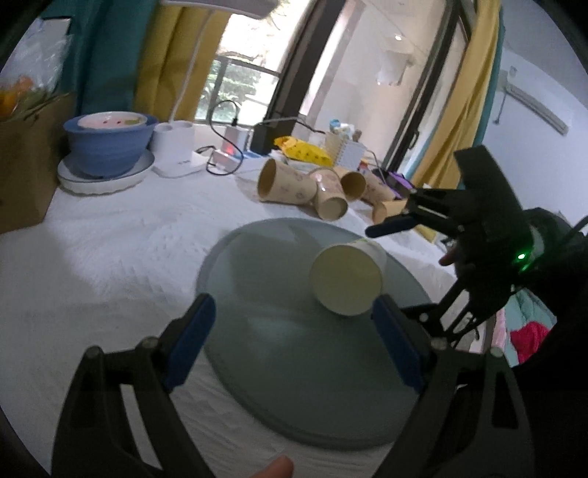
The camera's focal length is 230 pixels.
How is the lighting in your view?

Bright daylight from the windows, with darker foreground.

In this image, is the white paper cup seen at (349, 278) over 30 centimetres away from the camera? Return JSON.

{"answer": false}

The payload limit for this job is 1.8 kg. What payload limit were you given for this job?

The payload limit for this job is 1.8 kg.

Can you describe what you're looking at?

A black gripper reaches over a pale tabletop with a round grey mat and a light-coloured cylindrical object on it, with a bowl, more cylindrical items and tall windows with curtains behind.

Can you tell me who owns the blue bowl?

I can't tell who owns the blue bowl from a photo.

